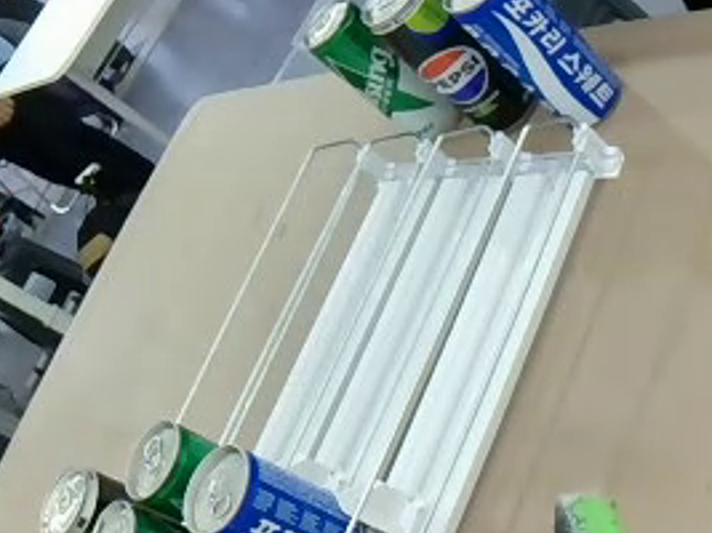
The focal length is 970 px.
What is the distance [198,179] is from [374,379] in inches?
19.12

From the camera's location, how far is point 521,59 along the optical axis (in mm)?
606

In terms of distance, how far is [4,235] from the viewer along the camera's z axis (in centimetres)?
325.2

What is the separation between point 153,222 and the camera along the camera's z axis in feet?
3.621

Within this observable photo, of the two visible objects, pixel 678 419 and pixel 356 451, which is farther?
pixel 356 451

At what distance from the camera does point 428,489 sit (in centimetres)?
57.5

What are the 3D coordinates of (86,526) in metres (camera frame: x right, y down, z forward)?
(-0.167, 0.161, 0.574)

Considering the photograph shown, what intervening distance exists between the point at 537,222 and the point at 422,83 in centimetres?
16.3

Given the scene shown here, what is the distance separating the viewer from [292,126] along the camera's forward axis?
96.7cm

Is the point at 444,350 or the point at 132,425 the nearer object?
the point at 444,350

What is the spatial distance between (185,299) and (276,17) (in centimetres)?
275.0

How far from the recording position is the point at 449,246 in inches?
26.74

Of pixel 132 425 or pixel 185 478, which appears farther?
pixel 132 425

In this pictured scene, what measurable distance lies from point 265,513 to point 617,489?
18.3cm

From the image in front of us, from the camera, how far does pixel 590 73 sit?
619 mm

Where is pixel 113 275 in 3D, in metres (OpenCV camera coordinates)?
(-0.285, 0.011, 1.120)

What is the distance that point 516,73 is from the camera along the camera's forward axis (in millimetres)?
624

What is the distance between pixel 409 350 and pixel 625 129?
0.678 ft

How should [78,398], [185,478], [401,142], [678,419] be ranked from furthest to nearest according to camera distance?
1. [78,398]
2. [401,142]
3. [185,478]
4. [678,419]

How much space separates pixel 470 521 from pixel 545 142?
27.4cm

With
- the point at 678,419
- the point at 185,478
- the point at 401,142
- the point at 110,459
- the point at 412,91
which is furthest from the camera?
the point at 110,459

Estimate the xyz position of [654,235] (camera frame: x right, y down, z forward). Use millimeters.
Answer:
(176, -18, 555)

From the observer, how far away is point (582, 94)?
621 mm
